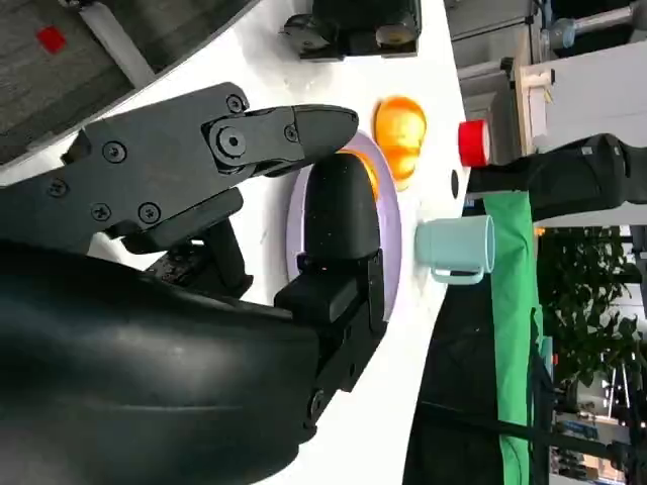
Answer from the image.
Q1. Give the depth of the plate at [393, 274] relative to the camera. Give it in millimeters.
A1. about 407 millimeters

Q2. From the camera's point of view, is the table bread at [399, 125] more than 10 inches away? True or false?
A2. true

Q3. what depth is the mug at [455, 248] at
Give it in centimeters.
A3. about 52.1 centimeters

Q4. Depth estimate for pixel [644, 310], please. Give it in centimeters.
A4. about 392.2 centimeters

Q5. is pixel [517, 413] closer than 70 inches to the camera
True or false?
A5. true

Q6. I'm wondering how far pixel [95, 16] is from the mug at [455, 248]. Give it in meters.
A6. about 0.843 meters

